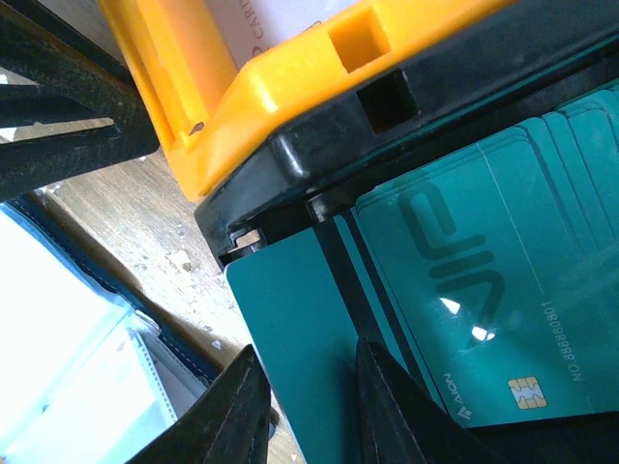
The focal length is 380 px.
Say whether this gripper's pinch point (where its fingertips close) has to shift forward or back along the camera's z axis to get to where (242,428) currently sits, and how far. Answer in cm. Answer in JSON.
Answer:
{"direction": "back", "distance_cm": 2.2}

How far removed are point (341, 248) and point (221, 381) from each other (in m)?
0.057

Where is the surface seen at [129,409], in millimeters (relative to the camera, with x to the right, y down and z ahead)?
(-70, 67, 143)

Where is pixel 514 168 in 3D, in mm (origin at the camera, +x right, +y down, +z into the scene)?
(55, -18, 102)

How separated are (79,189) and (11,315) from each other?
5.5 cm

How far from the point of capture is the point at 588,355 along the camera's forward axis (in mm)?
108

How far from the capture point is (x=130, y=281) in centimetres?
15.0

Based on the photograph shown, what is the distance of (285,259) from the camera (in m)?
0.094

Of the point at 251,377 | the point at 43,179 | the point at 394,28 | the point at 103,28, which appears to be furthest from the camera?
the point at 103,28

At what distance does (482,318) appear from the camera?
11.3cm

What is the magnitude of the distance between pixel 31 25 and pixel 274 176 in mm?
69

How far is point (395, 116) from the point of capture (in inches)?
2.01

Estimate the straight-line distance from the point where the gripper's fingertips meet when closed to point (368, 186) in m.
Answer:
0.054

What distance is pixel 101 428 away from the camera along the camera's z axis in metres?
0.146

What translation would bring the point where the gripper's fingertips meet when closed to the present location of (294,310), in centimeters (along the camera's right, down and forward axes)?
(-0.4, -1.4, -0.5)

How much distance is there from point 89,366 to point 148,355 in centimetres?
2.7

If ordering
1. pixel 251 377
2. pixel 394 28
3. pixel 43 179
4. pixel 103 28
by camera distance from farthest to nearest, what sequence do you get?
pixel 103 28 > pixel 43 179 > pixel 251 377 > pixel 394 28

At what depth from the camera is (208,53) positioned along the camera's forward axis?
0.100 metres

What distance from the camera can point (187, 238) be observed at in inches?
5.64

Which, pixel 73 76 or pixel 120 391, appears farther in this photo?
pixel 120 391

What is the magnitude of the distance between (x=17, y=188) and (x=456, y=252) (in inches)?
4.74

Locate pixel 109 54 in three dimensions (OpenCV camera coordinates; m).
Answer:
(-0.074, -0.066, 0.137)

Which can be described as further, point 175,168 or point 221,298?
point 221,298

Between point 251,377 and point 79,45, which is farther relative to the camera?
point 79,45

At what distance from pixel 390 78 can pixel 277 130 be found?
0.017m

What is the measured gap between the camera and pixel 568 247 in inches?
4.07

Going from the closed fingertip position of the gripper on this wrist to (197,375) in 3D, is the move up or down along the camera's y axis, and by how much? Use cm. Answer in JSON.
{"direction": "down", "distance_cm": 2.1}
